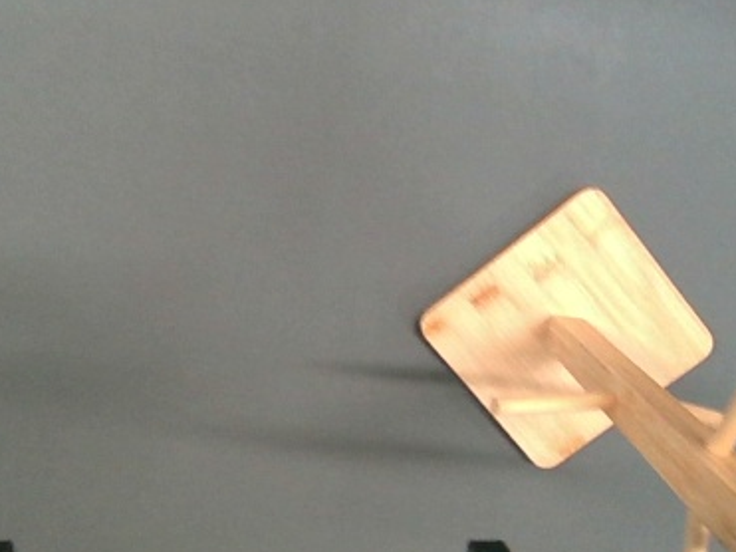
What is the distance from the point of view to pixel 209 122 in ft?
1.76

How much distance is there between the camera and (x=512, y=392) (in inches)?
23.14

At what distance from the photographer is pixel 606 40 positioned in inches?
21.53

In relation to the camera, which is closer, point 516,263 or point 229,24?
point 229,24

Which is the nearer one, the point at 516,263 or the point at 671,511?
the point at 516,263

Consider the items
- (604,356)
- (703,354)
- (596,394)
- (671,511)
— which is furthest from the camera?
(671,511)

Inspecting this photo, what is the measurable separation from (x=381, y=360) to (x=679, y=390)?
0.748ft

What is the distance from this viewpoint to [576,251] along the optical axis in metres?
0.57

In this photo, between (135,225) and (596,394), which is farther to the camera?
(135,225)

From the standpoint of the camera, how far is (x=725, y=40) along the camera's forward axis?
1.817 feet

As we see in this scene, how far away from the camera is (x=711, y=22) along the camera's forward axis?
21.67 inches

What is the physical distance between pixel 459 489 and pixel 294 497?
13.1 cm

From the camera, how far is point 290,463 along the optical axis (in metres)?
0.60

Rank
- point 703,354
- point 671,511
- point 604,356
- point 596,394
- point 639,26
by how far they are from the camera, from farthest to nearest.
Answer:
1. point 671,511
2. point 703,354
3. point 639,26
4. point 604,356
5. point 596,394

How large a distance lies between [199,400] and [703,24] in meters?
0.44

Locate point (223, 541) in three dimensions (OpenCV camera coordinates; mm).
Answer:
(-118, 216, 611)

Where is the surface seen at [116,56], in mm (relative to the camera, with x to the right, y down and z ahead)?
(-175, -152, 520)

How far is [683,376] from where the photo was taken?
1.997 ft

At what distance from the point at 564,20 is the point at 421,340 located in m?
0.24

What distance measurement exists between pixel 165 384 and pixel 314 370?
11.5cm

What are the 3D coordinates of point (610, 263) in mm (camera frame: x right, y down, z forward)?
(170, -9, 570)

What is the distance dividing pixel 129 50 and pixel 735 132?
42.5 centimetres

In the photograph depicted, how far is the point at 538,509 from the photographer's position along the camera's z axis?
0.62 m
